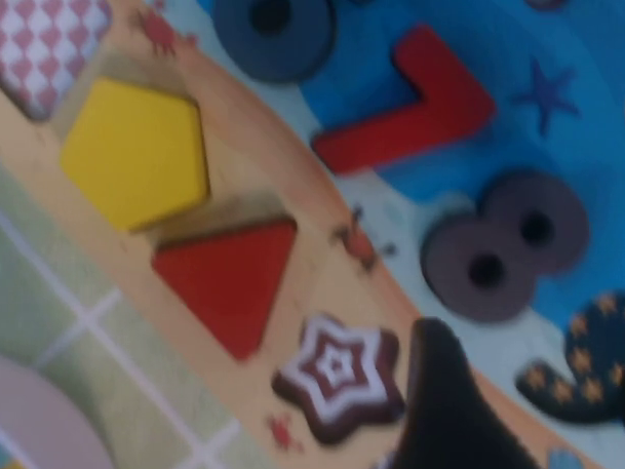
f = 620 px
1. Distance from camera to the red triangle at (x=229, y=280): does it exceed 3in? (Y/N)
Y
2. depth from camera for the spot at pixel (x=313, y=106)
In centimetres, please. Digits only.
14.8
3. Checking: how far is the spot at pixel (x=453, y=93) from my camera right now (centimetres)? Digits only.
13.8
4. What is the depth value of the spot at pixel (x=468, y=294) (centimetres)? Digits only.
14.7
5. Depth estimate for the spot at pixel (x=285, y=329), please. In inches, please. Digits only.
6.2
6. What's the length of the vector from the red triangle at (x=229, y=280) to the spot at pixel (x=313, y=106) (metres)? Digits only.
0.047
